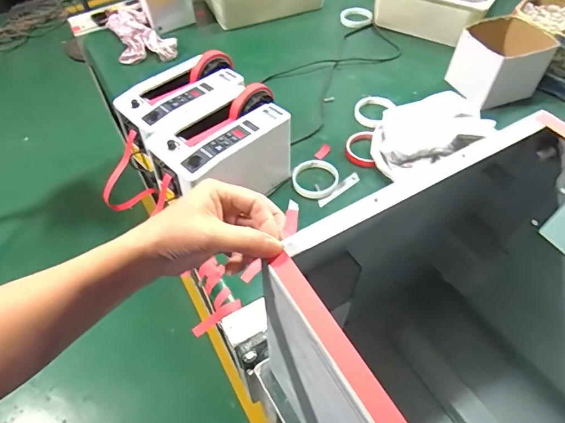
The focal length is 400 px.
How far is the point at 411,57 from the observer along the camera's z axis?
39.91 inches

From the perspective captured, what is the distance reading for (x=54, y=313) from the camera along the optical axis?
0.887 ft

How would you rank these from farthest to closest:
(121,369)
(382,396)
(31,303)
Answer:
1. (121,369)
2. (31,303)
3. (382,396)

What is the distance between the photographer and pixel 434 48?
1044 millimetres

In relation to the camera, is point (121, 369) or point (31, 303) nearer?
point (31, 303)

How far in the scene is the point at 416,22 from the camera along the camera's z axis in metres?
1.040

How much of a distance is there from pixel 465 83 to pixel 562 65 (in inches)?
6.98

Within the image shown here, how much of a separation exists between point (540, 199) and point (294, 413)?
0.376 metres

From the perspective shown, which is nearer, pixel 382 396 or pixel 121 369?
pixel 382 396

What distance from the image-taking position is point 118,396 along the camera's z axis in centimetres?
124.3

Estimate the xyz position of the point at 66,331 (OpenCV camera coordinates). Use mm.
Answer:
(-160, 89, 280)

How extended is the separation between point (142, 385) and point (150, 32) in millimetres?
1084

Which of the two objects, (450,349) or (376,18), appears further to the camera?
(376,18)

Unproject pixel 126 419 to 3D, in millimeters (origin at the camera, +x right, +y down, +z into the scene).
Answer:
(-489, 652, 1205)

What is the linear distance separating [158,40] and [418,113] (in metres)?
0.705

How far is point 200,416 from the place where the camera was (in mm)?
1204

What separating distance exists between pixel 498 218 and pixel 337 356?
31.3 centimetres

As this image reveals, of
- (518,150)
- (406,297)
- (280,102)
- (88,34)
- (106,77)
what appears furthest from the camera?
(88,34)

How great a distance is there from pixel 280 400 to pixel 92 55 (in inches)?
42.48

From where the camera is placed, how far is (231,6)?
107.7cm

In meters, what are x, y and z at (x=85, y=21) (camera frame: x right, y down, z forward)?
(-0.633, -0.610, 1.221)

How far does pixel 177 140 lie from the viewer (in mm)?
623

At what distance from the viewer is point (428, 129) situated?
732mm
